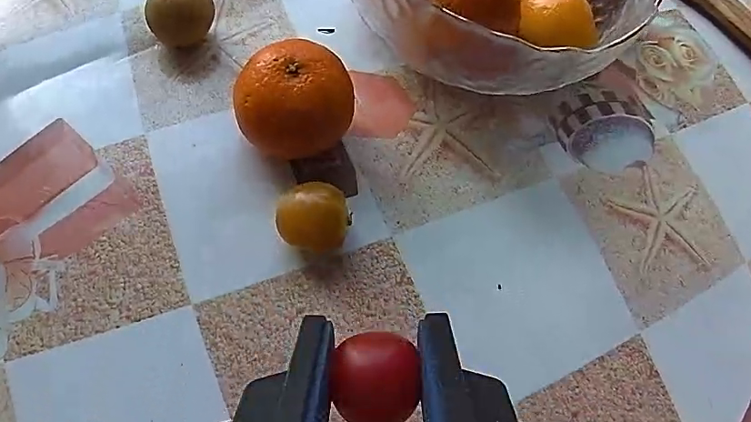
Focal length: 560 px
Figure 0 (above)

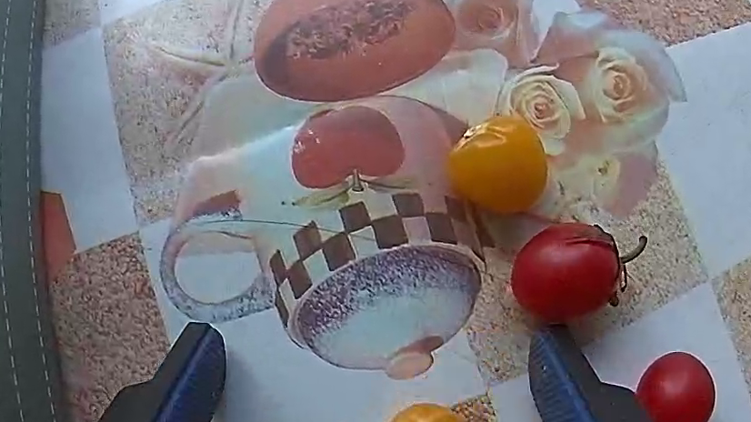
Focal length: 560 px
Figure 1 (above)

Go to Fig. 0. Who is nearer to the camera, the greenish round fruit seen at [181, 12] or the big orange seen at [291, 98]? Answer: big orange
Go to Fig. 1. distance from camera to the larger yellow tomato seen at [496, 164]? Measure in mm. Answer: 117
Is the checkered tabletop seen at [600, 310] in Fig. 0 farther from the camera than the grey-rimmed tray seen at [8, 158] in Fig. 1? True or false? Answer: True
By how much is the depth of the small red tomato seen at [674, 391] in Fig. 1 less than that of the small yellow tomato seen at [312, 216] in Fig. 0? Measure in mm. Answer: 55
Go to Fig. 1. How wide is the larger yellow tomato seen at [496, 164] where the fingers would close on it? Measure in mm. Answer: 23
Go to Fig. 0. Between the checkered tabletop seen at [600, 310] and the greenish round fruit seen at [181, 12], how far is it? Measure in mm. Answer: 179
